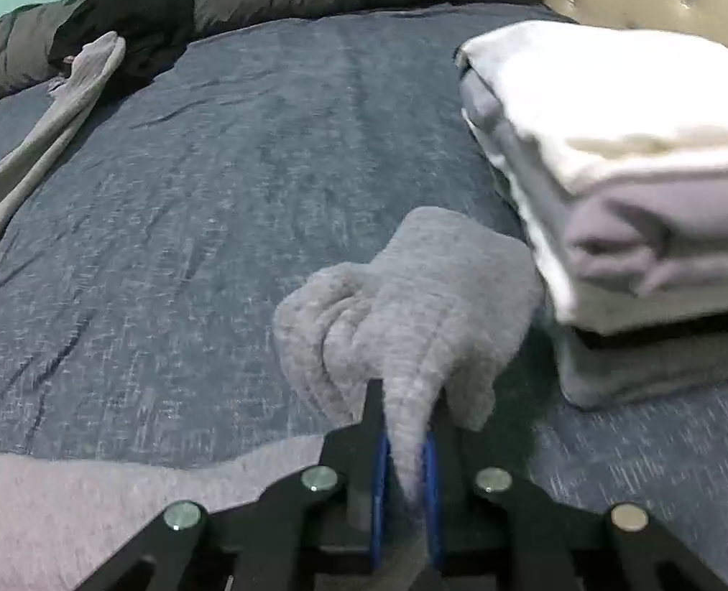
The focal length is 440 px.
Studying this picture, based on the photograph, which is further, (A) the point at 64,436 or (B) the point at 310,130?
(B) the point at 310,130

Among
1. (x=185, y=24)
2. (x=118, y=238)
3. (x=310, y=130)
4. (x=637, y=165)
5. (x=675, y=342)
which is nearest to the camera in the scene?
(x=637, y=165)

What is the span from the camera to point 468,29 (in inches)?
25.24

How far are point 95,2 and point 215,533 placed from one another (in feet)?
3.319

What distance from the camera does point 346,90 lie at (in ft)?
1.717

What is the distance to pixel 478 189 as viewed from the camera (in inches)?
14.11

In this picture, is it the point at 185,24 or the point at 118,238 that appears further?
the point at 185,24

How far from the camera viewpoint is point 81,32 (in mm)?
645

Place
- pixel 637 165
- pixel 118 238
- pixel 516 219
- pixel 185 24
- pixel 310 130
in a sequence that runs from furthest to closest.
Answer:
pixel 185 24, pixel 310 130, pixel 118 238, pixel 516 219, pixel 637 165

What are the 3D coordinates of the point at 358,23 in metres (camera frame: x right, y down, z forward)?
(-0.019, -0.498, 0.703)

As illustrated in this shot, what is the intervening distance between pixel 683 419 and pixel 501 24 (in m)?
0.697

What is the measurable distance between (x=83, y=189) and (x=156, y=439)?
0.353m

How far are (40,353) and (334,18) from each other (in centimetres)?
75.5

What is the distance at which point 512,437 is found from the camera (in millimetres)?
214

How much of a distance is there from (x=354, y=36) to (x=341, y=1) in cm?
14.2

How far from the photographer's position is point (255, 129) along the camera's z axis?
0.479 meters

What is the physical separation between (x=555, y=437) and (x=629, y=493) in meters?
0.052

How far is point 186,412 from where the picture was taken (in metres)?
0.255

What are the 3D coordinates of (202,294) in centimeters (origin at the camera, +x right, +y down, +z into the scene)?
(-12.4, -0.1, 32.4)

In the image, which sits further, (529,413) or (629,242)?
(529,413)

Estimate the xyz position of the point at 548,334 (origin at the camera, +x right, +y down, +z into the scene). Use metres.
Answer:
(0.110, 0.024, 0.248)

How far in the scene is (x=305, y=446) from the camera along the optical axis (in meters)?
0.175

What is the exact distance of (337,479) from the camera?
80 millimetres
